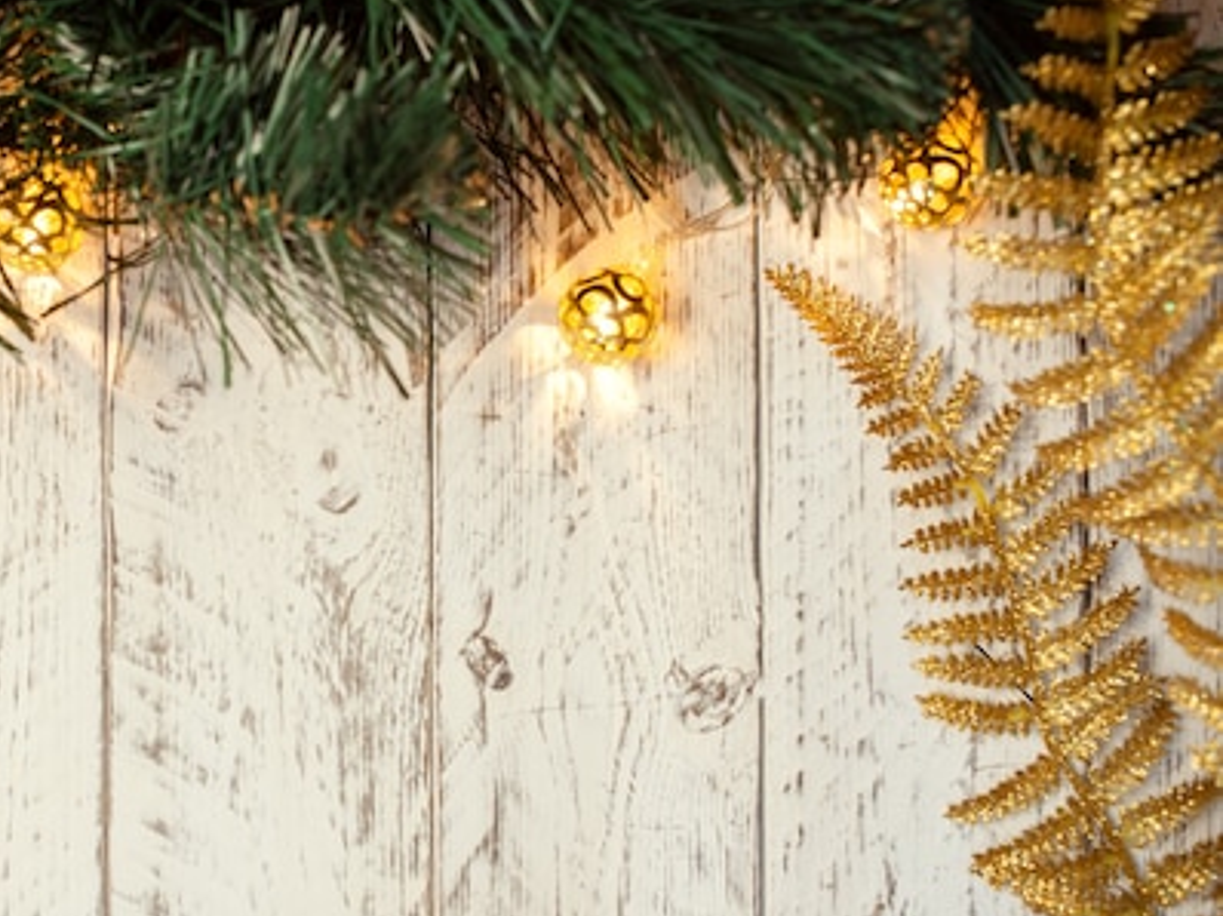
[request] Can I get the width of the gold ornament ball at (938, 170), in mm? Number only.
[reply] 25
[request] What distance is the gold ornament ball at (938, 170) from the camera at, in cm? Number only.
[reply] 75.6
